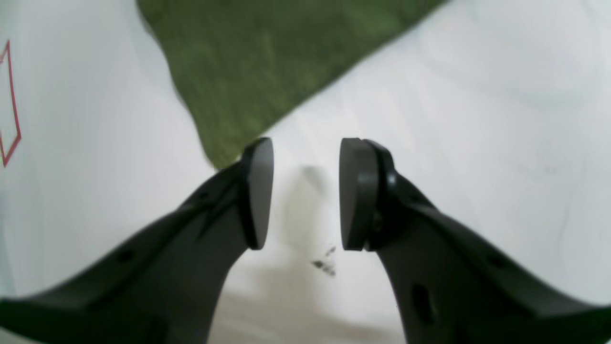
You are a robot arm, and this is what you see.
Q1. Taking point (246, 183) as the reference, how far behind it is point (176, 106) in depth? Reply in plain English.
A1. From the viewpoint, point (176, 106) is farther than point (246, 183) by approximately 9.9 centimeters.

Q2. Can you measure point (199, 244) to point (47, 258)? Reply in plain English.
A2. A straight line from point (199, 244) to point (47, 258) would be 35.9 centimeters long.

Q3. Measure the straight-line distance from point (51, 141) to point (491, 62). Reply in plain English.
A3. Point (51, 141) and point (491, 62) are 38.2 centimeters apart.

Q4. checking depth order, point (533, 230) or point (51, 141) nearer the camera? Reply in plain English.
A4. Looking at point (533, 230) and point (51, 141), what sits nearer the lens is point (533, 230).

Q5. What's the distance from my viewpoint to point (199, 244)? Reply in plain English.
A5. The range from the camera to point (199, 244) is 7.3 centimeters.

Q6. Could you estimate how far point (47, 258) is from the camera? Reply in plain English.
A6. The range from the camera to point (47, 258) is 29.3 centimeters.

